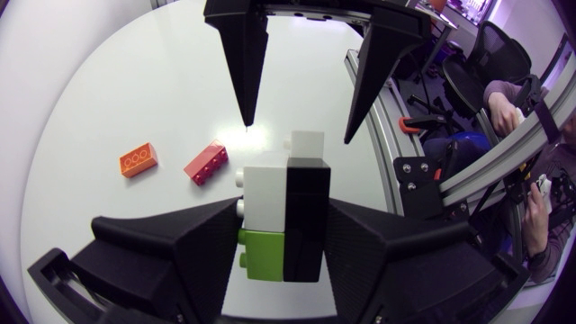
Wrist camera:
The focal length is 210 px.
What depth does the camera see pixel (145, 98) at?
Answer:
~34.7 centimetres.
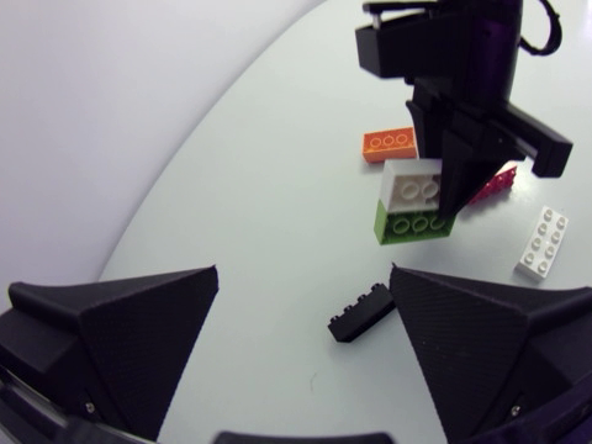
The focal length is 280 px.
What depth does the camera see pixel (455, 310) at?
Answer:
~6.5 centimetres.
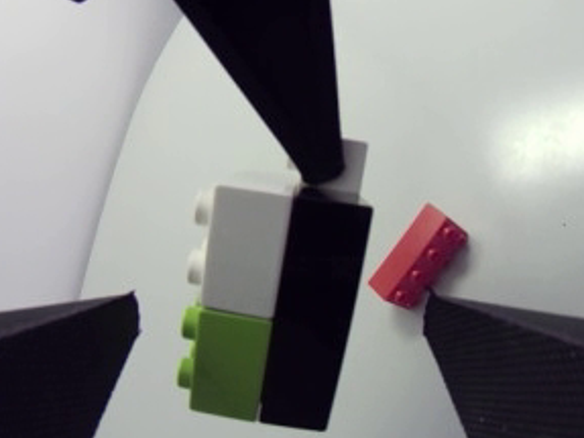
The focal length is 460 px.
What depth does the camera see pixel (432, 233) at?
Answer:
~26.5 centimetres.
